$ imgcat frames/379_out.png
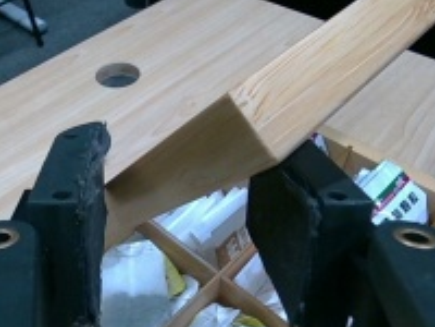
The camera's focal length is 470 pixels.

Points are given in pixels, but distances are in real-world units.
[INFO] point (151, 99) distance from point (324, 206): 16.8 in.
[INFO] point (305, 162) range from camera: 3.7 in.
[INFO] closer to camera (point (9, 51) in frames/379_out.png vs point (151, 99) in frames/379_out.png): Point (151, 99) in frames/379_out.png.
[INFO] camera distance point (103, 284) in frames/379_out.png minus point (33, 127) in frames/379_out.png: -7.3 in.
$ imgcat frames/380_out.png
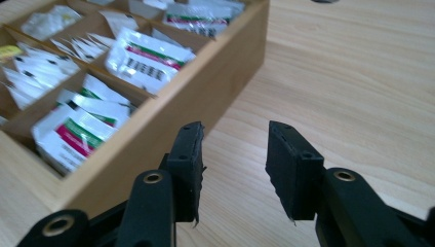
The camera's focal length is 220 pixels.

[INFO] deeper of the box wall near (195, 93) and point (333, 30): Point (333, 30).
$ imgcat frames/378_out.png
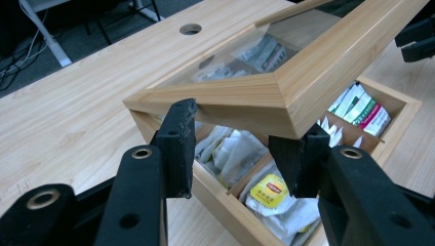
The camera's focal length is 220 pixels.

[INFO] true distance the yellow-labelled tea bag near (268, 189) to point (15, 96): 17.8 in.
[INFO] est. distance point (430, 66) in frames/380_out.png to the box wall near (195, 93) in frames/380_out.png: 10.3 in.
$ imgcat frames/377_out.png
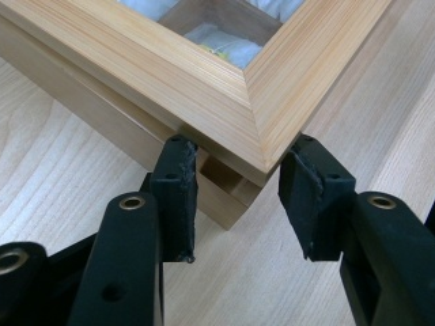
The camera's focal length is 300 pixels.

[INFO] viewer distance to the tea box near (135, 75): 3.7 in.
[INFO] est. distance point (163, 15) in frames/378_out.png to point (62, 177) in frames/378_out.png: 76.8 in.
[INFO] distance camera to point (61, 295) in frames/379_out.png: 3.2 in.
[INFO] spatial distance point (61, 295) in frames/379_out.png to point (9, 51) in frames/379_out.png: 74.4 in.
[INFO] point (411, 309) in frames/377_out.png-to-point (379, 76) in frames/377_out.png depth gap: 6.9 in.
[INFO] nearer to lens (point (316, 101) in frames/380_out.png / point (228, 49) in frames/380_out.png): Point (228, 49) in frames/380_out.png.
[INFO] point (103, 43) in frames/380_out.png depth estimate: 8.1 in.
